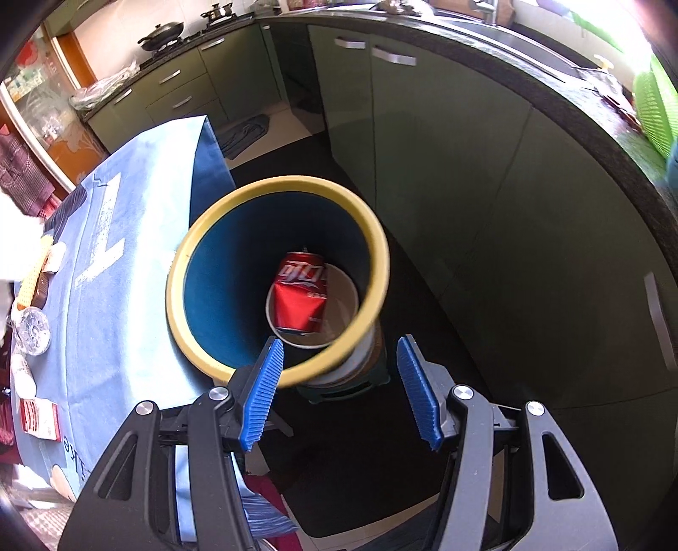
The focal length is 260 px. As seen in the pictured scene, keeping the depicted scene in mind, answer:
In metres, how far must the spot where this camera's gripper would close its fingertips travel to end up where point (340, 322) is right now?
0.23

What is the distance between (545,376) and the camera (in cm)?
36.7

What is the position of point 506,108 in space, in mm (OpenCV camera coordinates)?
(225, -227, 234)

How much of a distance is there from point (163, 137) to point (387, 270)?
418 mm

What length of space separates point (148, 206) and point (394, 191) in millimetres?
648

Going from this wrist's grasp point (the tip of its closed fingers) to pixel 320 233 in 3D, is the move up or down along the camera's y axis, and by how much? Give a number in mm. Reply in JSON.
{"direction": "up", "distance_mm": 98}

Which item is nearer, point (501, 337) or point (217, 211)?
point (217, 211)

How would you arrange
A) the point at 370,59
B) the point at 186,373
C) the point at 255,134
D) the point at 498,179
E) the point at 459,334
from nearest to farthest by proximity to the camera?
1. the point at 186,373
2. the point at 498,179
3. the point at 370,59
4. the point at 459,334
5. the point at 255,134

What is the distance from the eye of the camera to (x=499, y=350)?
524 mm

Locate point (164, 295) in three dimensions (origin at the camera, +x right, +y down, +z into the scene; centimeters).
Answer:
(-18.4, 1.6, 23.6)

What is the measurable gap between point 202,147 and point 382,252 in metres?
0.46

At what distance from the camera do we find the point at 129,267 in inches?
8.28

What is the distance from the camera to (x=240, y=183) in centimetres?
127.0

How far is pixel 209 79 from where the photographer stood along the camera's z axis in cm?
115.6

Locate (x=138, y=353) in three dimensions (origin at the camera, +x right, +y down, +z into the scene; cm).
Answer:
(-17.5, 6.5, 17.6)

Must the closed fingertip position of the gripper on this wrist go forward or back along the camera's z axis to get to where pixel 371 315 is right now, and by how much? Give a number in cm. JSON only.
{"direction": "forward", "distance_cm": 7.8}

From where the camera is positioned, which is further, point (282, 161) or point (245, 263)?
point (282, 161)

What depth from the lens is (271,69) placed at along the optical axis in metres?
1.29

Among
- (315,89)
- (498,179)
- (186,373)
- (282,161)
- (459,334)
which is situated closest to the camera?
(186,373)

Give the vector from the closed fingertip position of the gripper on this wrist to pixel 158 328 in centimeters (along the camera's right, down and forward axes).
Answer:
(-17.5, 1.0, 8.1)

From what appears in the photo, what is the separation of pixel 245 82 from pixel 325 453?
204.5 centimetres

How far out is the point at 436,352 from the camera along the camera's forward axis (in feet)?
2.52

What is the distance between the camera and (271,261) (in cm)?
38.0

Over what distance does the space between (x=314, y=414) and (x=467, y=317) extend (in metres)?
0.55

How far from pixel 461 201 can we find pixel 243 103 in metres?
1.71

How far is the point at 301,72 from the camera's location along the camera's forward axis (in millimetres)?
888

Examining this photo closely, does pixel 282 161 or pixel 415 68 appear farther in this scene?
pixel 282 161
